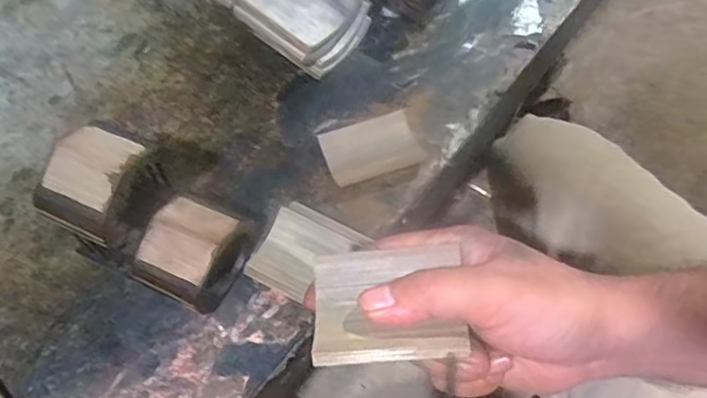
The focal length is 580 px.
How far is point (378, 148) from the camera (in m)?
0.460
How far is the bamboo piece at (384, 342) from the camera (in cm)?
27.9
